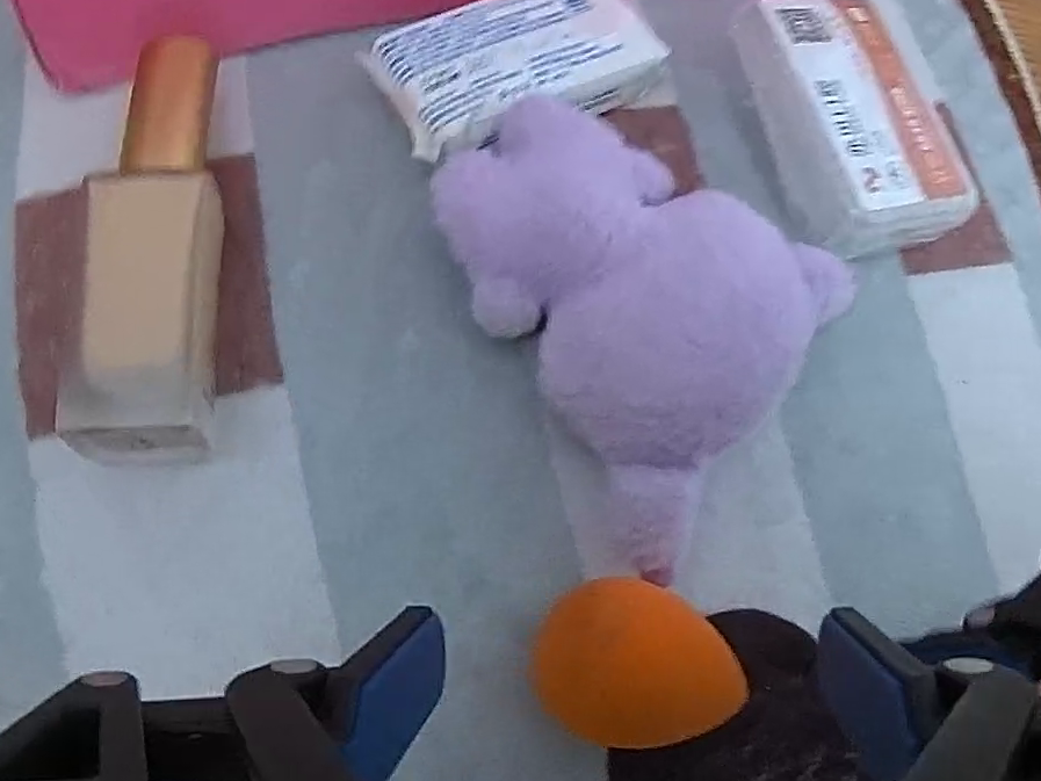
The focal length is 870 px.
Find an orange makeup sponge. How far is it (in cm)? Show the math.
Location: (633, 666)
Edge pixels: (577, 737), (691, 605)
Size in the image = √((691 - 577)² + (737 - 605)²) = 174 px
Real size ≈ 4.0 cm
Depth = focal length · real size / size in the image = 870 · 4.0 / 174 = 20.0 cm
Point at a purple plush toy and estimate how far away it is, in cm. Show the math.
Location: (651, 298)
Edge pixels: (439, 228), (755, 429)
Size in the image = √((755 - 439)² + (429 - 228)²) = 375 px
Real size ≈ 9.3 cm
Depth = focal length · real size / size in the image = 870 · 9.3 / 375 = 21.6 cm
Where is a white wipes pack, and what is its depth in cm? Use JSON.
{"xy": [520, 53], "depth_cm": 22.6}
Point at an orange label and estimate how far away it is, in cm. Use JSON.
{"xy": [901, 101], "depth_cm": 25.7}
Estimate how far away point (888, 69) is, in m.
0.260
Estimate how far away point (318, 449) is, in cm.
20.7
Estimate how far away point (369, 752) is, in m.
0.106
